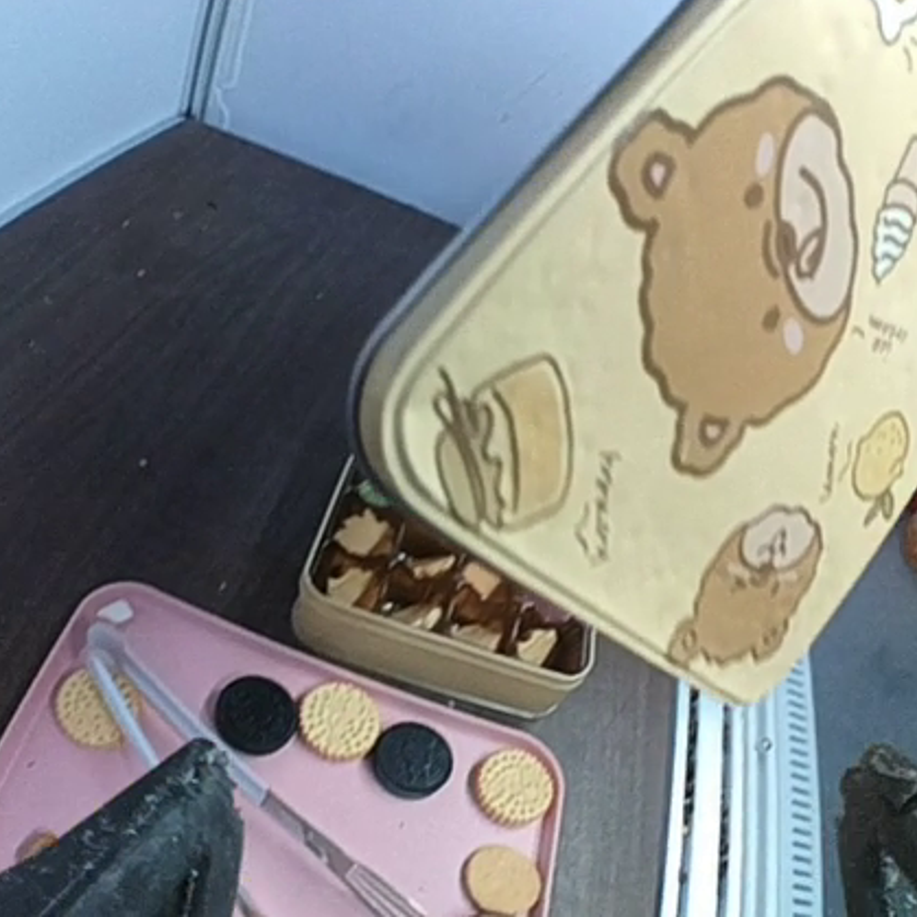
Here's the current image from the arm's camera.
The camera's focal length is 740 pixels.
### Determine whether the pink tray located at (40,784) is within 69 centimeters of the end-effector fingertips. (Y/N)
Y

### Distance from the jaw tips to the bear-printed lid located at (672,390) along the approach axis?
0.057 meters

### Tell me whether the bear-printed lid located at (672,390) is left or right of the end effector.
Right

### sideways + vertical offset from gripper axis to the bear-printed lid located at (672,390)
0.023 meters to the right / 0.037 meters up

